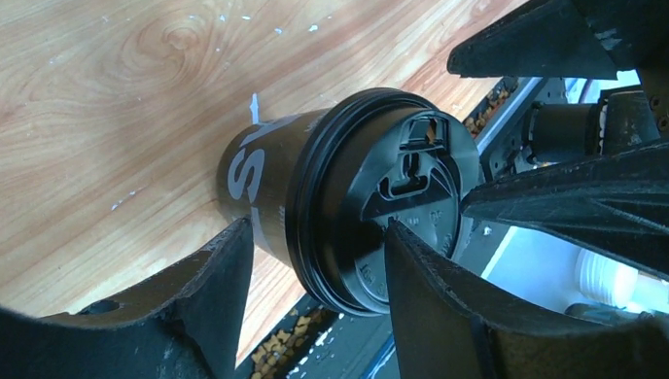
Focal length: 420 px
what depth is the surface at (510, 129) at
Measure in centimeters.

43.0 cm

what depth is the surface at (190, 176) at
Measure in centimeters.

20.7 cm

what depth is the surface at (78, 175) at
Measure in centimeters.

17.3 cm

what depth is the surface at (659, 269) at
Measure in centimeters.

14.0 cm

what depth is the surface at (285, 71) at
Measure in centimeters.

23.9 cm

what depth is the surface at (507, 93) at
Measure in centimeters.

43.9 cm

